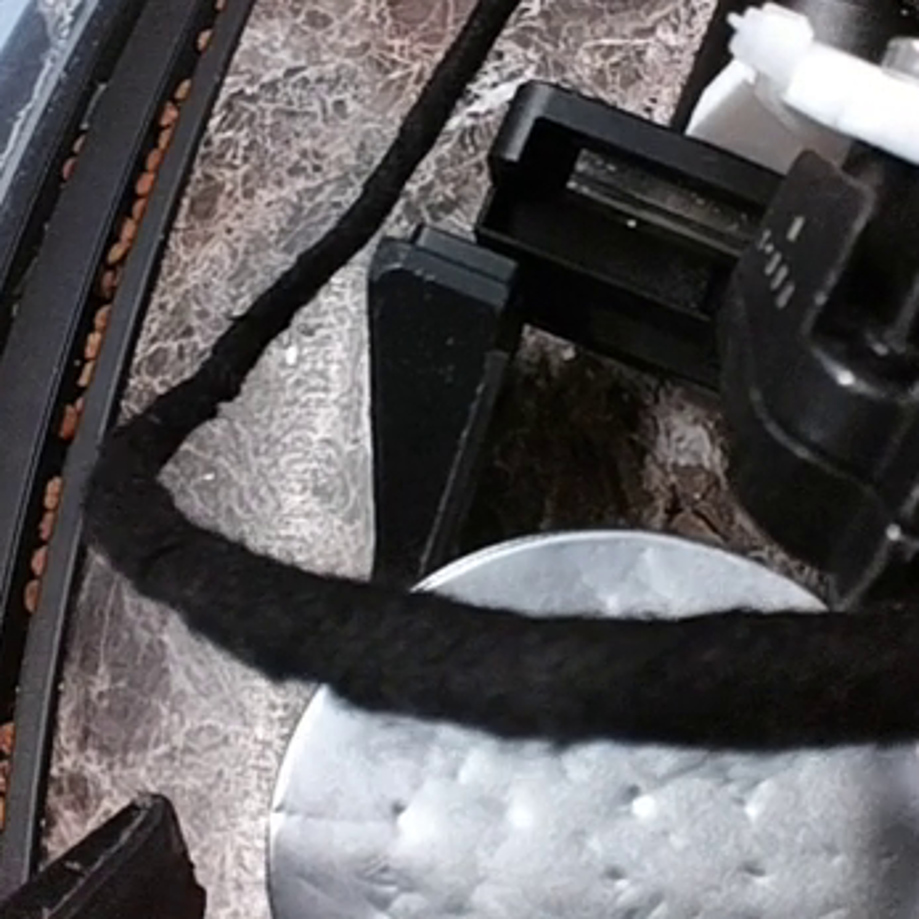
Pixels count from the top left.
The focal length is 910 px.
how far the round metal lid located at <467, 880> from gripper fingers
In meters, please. 0.012
